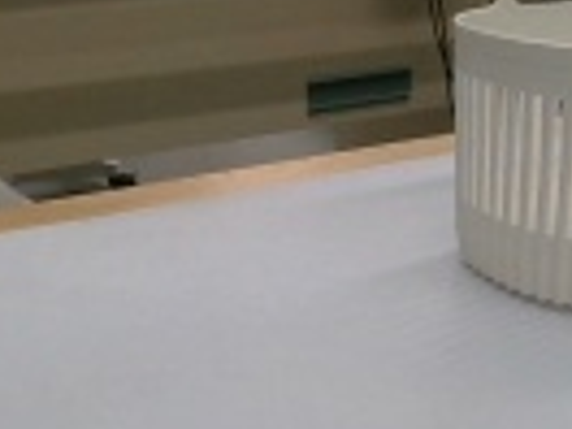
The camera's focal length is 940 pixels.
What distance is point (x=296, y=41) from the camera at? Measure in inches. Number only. 64.0
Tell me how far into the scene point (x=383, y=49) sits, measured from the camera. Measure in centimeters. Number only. 169.9
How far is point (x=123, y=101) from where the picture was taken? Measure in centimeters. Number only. 154.2
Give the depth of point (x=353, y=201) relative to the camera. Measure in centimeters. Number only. 48.0
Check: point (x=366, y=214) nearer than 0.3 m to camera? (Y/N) N
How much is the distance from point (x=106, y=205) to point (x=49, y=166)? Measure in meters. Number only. 1.024
